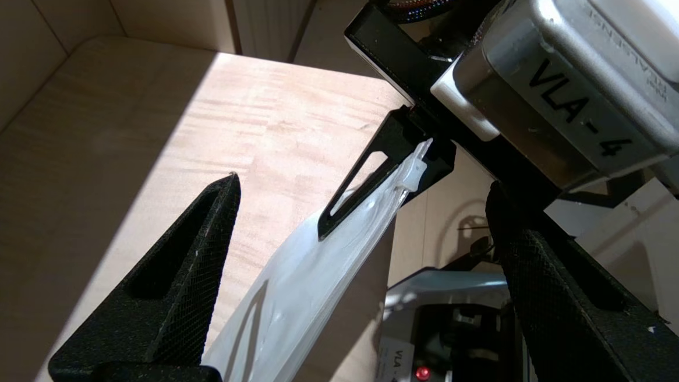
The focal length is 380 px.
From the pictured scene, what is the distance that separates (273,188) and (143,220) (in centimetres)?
10.5

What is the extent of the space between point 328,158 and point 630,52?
0.888 ft

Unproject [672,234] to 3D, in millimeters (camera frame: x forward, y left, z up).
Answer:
(237, -209, -27)

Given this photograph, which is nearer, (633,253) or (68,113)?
(633,253)

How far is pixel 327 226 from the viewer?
7.19 inches

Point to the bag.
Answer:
(298, 290)

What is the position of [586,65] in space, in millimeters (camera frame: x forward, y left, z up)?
(66, -43, 22)

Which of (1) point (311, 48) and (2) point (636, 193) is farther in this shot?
(1) point (311, 48)

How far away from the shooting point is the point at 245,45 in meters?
0.416

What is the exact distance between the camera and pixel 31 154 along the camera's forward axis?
0.321 meters

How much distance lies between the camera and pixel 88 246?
10.94 inches

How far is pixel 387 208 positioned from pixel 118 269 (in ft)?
0.722

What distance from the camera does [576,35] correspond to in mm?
66

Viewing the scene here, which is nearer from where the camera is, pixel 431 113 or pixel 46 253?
pixel 431 113

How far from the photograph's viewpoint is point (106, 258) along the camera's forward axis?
10.77 inches

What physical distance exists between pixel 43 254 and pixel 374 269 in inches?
9.73

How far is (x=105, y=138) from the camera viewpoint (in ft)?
1.094

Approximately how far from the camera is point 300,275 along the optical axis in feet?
0.579
